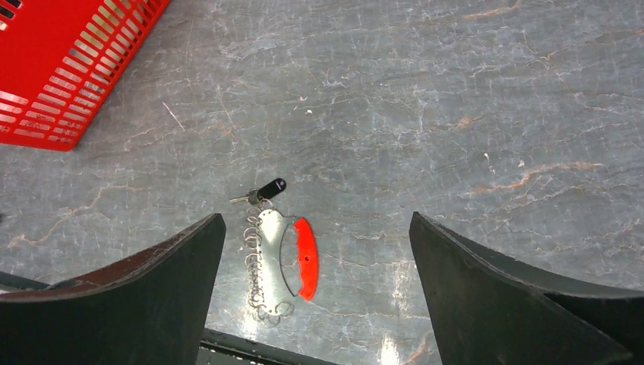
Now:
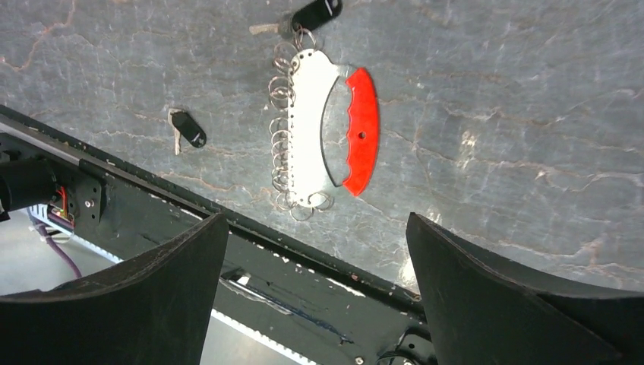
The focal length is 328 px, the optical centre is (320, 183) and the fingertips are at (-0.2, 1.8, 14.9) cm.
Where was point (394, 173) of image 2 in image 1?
[331, 280]
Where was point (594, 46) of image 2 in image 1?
[418, 195]
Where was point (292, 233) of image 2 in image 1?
[264, 340]
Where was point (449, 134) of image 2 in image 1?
[359, 250]
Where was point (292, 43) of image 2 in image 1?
[257, 207]
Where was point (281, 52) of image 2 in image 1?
[251, 212]
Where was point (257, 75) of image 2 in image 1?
[235, 228]
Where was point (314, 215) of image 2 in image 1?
[280, 322]
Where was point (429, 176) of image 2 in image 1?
[353, 279]
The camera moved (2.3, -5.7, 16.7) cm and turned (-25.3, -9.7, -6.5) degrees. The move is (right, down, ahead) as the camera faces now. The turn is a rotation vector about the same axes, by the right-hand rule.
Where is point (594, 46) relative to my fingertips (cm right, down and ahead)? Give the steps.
Same point in image 1: (418, 195)
Lens distortion: small
Corrected for the turn = (418, 195) rotated by (25.3, 9.7, 6.5) degrees = (501, 55)
Parallax in x = 501 - 594 = -93 px
Pixels from centre = 501 - 320 = 181 px
Depth = (focal length * move right - pixels from centre * move ahead) / parallax = (328 * 2.3 - 181 * 16.7) / (-93) = (754.4 - 3022.7) / (-93) = -2268.3 / (-93) = 24.4 cm
Right of the camera: about 20.6 cm
Down from the camera: about -10.3 cm
From the fingertips = (right, down, depth) - fingertips = (20.6, -10.3, 24.4) - (-0.2, 1.8, 14.9) = (20.8, -12.1, 9.5) cm
If I closed now, would that point be between the fingertips? no
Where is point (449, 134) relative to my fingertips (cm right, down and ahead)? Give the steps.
Same point in image 1: (359, 250)
Lens distortion: small
Corrected for the turn = (359, 250) rotated by (25.3, 9.7, 6.5) degrees = (418, 110)
Parallax in x = 418 - 449 = -31 px
Pixels from centre = 418 - 320 = 98 px
Depth = (focal length * move right - pixels from centre * move ahead) / parallax = (328 * 2.3 - 98 * 16.7) / (-31) = (754.4 - 1636.6) / (-31) = -882.2 / (-31) = 28.5 cm
Right of the camera = (x - centre x) * depth / focal length = (449 - 320) * 28.5 / 328 = 11.2 cm
Down from the camera = (y - centre y) * depth / focal length = (134 - 183) * 28.5 / 328 = -4.3 cm
From the fingertips = (right, down, depth) - fingertips = (11.2, -4.3, 28.5) - (-0.2, 1.8, 14.9) = (11.4, -6.1, 13.6) cm
If I closed now, would that point be between the fingertips? no
